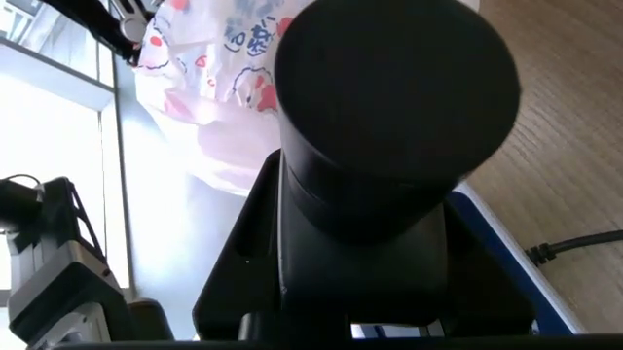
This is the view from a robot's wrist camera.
Prompt: Depth reading at the spot at pixel (566, 81)?
Response: 20.4 centimetres from the camera.

Prompt: Need depth of the spot at pixel (173, 28) from the camera.
Response: The spot at pixel (173, 28) sits about 34.0 centimetres away.

Prompt: Depth to the spot at pixel (532, 251), please.
Response: Around 18.8 centimetres.

Prompt: the depth at the spot at pixel (83, 297)?
Response: Estimated at 46.6 centimetres.

Prompt: How far into the scene is the spot at pixel (162, 26), counting from the camera?
Response: The camera is 33.5 centimetres from the spot at pixel (162, 26).

Prompt: Figure out the depth difference between the spot at pixel (153, 52) and the closer spot at pixel (538, 24)
Response: Looks like 9.9 centimetres.

Prompt: How far is it from the spot at pixel (538, 24) over to the spot at pixel (532, 251)?
Response: Close to 15.9 centimetres.

